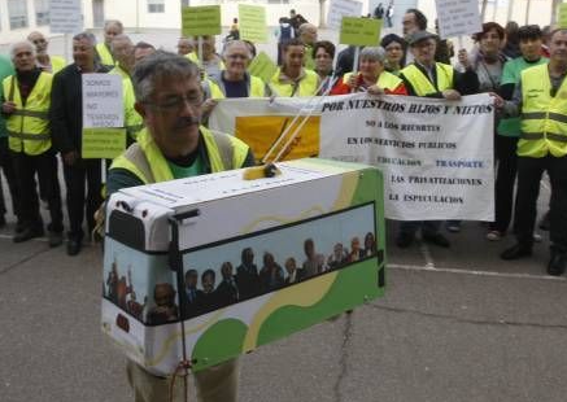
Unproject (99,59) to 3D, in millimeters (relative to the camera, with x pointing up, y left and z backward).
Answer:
(1597, 2071, -7096)

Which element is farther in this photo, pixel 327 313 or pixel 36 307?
pixel 36 307

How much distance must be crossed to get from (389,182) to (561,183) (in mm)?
1414

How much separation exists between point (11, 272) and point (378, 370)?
3292 mm

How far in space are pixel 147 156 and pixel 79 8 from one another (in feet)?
22.3

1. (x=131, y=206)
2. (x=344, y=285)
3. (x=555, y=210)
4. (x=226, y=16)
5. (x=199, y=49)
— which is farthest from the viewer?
(x=226, y=16)

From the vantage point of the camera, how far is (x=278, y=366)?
13.5 ft

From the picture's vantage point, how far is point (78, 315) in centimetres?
473

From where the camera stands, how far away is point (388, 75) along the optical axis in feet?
20.0

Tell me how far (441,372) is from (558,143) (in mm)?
2369

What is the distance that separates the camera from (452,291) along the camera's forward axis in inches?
210

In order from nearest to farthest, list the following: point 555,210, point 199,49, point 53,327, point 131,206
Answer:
1. point 131,206
2. point 53,327
3. point 555,210
4. point 199,49

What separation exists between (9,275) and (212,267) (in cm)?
423

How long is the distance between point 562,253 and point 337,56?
470 centimetres

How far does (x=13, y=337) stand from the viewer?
4.39m

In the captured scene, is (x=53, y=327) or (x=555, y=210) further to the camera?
(x=555, y=210)

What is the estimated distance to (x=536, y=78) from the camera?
5.49 metres

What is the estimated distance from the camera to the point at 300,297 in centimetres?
209

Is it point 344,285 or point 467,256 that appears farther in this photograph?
point 467,256

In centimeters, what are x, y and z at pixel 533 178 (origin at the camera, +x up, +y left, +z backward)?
(20, -213, -569)

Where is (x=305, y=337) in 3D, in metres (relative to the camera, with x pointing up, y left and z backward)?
(-0.93, -0.14, -4.48)

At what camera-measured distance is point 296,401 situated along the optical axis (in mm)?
3753

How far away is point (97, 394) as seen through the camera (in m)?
3.75
